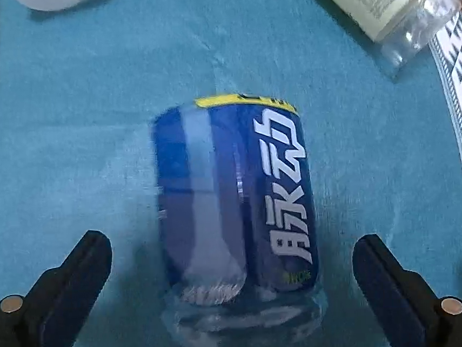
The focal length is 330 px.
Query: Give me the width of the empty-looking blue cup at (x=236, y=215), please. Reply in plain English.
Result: The empty-looking blue cup at (x=236, y=215) measures 0.05 m across.
